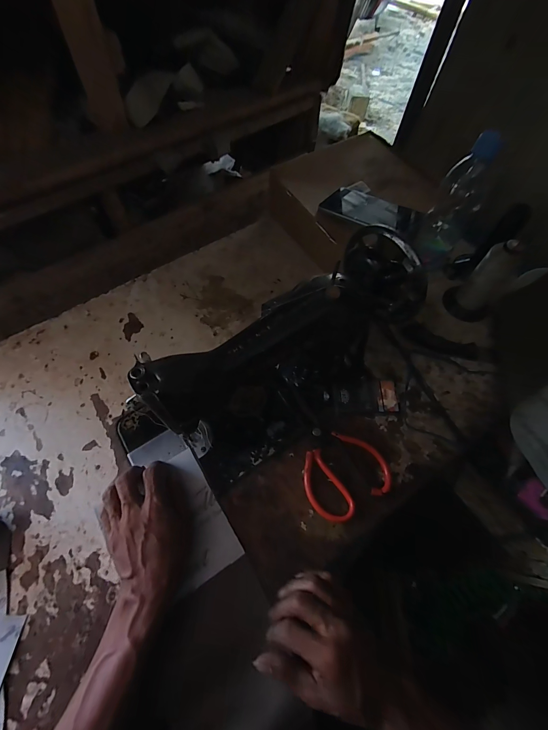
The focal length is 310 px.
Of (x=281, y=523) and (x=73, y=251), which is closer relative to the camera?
(x=281, y=523)

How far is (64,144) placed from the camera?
1.828 feet

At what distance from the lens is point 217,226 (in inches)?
28.32

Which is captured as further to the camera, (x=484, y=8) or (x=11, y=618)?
(x=484, y=8)

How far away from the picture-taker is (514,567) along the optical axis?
49.0 centimetres

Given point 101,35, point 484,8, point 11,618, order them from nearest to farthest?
point 11,618 < point 101,35 < point 484,8

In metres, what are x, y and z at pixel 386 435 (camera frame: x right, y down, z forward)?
(0.165, 0.103, 0.453)

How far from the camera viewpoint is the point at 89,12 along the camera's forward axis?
0.415m

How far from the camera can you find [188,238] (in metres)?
0.689

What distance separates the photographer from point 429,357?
508 millimetres

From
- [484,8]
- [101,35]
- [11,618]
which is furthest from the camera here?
[484,8]

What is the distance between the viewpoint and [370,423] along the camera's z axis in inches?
17.84

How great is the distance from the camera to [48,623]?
0.354m

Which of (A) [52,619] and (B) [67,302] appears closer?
(A) [52,619]

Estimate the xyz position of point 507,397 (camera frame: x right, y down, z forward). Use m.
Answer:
(0.351, 0.049, 0.465)

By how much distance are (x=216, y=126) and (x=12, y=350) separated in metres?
0.551

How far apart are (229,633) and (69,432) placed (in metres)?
0.342

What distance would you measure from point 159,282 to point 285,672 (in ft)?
1.936

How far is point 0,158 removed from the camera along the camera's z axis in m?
0.529

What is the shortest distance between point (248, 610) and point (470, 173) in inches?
24.73

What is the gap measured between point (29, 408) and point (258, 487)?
1.226 ft

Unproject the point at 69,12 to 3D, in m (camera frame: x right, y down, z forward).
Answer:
(-0.270, -0.465, 0.408)

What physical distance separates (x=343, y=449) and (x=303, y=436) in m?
0.059
